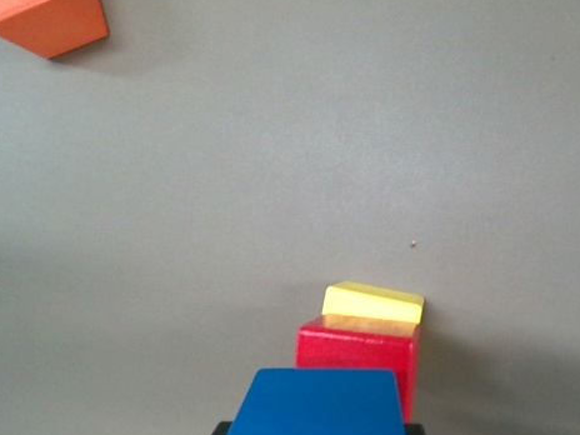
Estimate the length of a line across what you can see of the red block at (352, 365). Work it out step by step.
Actual size: about 4.7 cm
Opposite edges: (296, 360), (414, 372)
Apparent size = sqrt((414 - 296)^2 + (372 - 360)^2) = 119 px
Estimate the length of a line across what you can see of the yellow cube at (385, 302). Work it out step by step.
Actual size: about 4.9 cm
Opposite edges: (325, 296), (421, 306)
Apparent size = sqrt((421 - 325)^2 + (306 - 296)^2) = 97 px
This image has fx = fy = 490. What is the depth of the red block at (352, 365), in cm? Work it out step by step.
Depth = focal length * actual size / apparent size = 490 * 4.7 / 119 = 19.4 cm
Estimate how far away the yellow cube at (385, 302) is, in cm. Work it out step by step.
Depth = focal length * actual size / apparent size = 490 * 4.9 / 97 = 24.8 cm
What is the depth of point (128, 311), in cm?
31.5
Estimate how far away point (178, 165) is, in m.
0.303
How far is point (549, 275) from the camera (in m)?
0.271
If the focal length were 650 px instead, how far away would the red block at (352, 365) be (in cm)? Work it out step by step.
Depth = focal length * actual size / apparent size = 650 * 4.7 / 119 = 25.7 cm
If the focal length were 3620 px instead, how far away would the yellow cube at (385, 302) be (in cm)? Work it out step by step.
Depth = focal length * actual size / apparent size = 3620 * 4.9 / 97 = 182.9 cm
